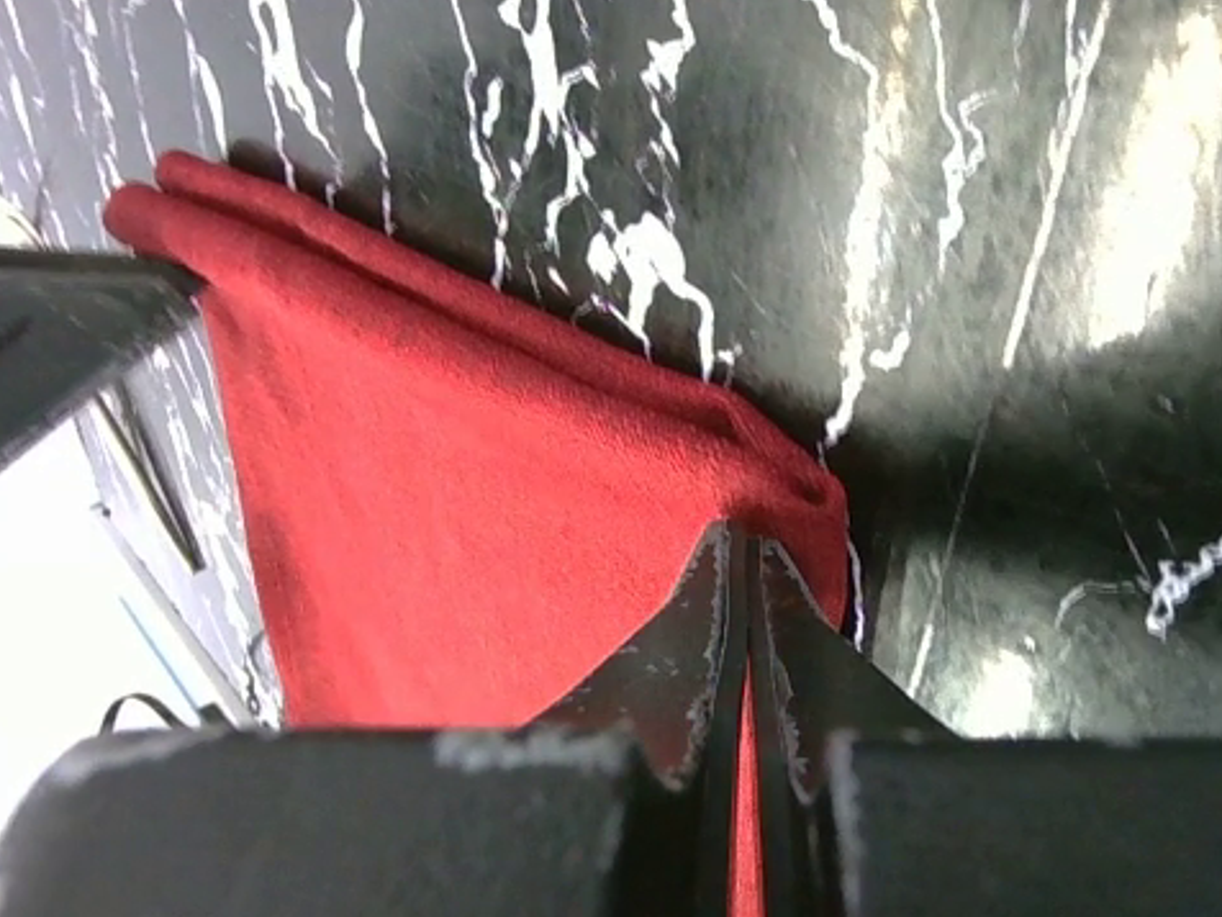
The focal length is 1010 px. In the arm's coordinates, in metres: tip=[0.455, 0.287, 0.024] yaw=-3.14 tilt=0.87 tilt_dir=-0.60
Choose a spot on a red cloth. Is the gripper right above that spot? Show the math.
Red cloth: at (481, 491)
Where the gripper would land: (760, 542)
Error right in the picture ~ -0.089 m
Error up in the picture ~ -0.026 m (as if seen from straight overhead; perspective puts the point's pixel above the landing spot)
Picture right, in the arm's axes = (cos(yaw), sin(yaw)) = (cos(-3.14), sin(-3.14)) = (-1.000, -0.002)
Picture up, in the arm's axes = (-sin(yaw), cos(yaw)) = (0.002, -1.000)
Move = error right * picture right + error up * picture up = -0.089 * (-1.000, -0.002) + (-0.026) * (0.002, -1.000) = (0.089, 0.026) m
New position = tip + move = (0.455, 0.287) + (0.089, 0.026) = (0.544, 0.313) m
Distance to move = sqrt(0.089**2 + 0.026**2) = 0.093 m
Lined up (within 0.02 m)? 0.093 >= 0.02, so no
